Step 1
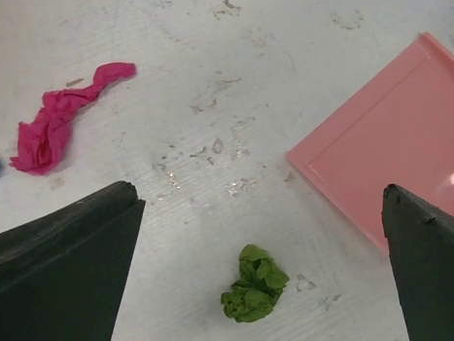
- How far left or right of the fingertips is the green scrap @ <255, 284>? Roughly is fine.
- Left 7 mm.
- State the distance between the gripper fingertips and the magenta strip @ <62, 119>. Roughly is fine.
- 190 mm.
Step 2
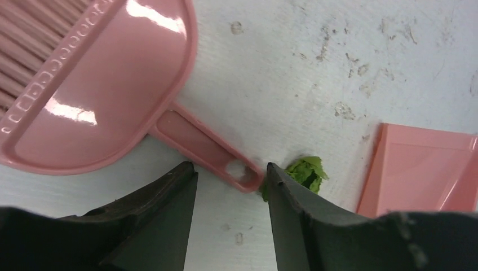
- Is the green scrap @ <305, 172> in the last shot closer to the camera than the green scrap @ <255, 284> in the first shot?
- Yes.
